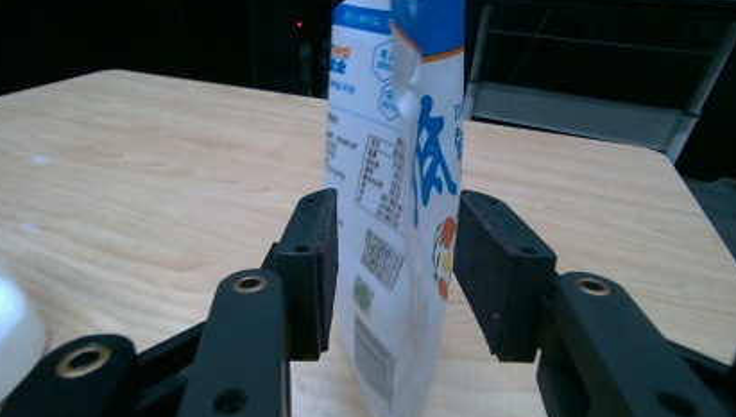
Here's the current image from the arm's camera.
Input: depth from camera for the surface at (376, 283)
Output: roughly 12.9 cm
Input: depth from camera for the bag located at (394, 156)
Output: roughly 10.9 cm
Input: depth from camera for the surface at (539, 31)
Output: roughly 137.7 cm
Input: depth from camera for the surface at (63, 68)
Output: roughly 103.0 cm
